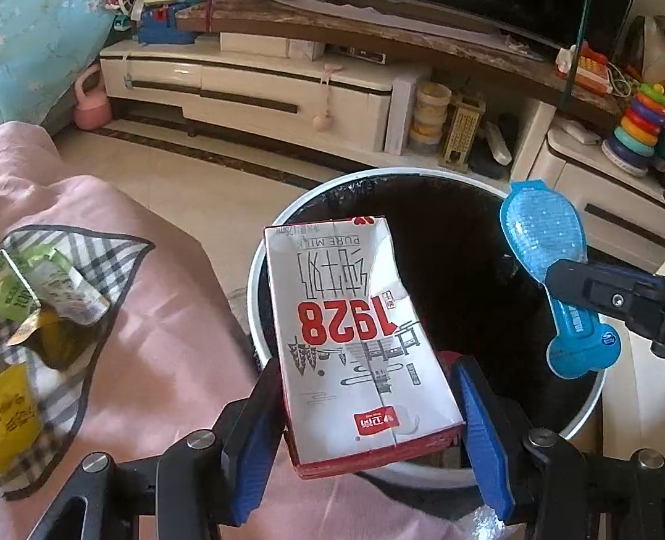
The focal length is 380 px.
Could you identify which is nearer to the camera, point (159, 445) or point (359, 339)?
point (359, 339)

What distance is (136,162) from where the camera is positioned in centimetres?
113.2

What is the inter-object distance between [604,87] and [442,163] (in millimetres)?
492

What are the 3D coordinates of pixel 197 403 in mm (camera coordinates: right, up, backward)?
(-63, -61, -160)

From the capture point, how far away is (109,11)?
1.028 m

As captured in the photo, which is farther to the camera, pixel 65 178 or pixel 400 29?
pixel 400 29

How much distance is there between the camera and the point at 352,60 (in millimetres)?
940

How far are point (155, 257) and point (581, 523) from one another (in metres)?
0.244

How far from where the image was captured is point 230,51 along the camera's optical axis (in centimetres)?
97.5

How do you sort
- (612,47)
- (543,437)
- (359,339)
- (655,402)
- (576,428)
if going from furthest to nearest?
(612,47) > (655,402) > (576,428) > (359,339) > (543,437)

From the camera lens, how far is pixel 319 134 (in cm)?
101.2

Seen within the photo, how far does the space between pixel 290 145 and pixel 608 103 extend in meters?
0.896

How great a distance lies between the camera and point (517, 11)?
747 mm

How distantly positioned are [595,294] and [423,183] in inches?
6.04

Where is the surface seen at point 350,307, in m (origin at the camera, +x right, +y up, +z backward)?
(0.005, -0.012, -0.117)

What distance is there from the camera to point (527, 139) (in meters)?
0.857

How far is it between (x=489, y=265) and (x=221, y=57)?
103.8 cm

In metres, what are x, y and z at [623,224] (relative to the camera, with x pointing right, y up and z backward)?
(0.763, 0.121, -0.785)

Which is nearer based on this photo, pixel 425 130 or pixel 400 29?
pixel 400 29

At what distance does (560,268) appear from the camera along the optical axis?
142mm

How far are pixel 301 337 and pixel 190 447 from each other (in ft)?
0.154

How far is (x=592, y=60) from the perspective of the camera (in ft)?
2.209

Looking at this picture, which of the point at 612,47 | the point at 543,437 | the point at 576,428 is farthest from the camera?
the point at 612,47
